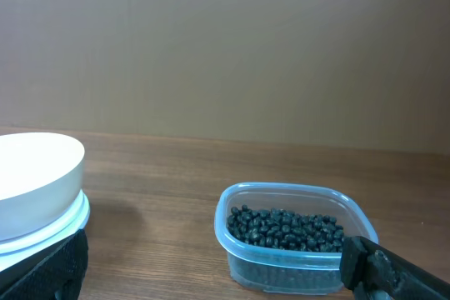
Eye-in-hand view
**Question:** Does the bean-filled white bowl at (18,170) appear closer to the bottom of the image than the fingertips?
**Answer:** no

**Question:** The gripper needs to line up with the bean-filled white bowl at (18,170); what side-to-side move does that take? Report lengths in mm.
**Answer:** 277mm left

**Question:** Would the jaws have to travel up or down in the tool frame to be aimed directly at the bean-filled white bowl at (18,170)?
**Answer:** down

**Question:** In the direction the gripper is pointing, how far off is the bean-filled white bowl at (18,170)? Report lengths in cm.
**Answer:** ~24.9cm

